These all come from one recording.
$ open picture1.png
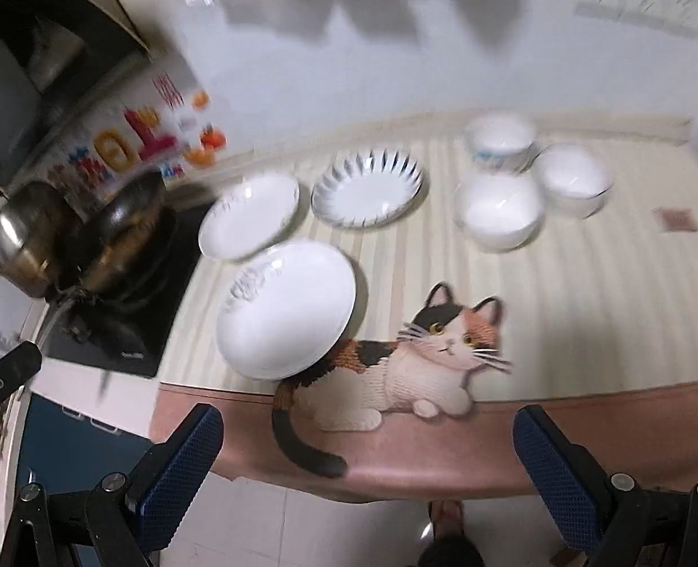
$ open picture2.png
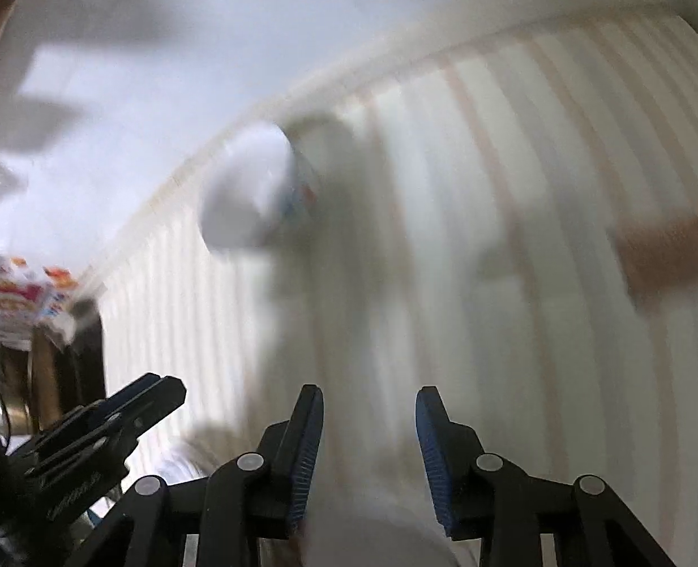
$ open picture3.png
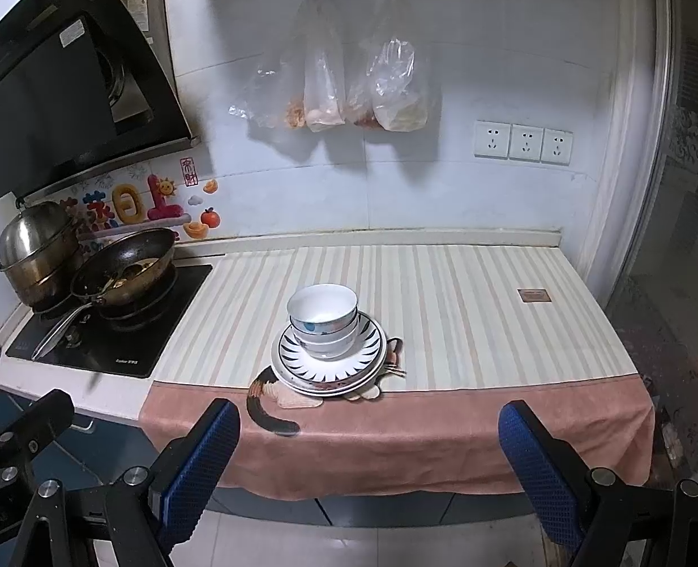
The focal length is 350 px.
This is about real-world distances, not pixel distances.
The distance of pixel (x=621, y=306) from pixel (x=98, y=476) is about 1.810 metres.
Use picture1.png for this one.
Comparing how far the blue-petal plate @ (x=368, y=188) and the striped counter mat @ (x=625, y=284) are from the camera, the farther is the blue-petal plate.
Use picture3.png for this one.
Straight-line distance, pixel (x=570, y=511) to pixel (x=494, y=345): 0.596 metres.
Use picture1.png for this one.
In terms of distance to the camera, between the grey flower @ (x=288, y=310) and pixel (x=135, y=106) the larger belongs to pixel (x=135, y=106).
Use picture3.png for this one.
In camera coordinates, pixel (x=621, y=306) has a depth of 0.725 metres.
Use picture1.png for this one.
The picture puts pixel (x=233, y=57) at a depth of 0.483 metres.
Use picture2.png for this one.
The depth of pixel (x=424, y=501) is 0.206 metres.
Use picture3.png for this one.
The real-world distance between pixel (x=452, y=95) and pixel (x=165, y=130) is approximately 0.645 metres.
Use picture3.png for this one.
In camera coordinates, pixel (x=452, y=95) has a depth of 0.676 metres.
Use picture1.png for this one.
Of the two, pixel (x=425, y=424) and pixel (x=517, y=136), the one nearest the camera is pixel (x=425, y=424).
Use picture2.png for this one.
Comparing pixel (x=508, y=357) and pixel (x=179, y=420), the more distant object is pixel (x=179, y=420).
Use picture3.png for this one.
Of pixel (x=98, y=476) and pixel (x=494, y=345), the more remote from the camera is pixel (x=98, y=476).
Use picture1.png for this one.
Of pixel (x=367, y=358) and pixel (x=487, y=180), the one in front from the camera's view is pixel (x=367, y=358).
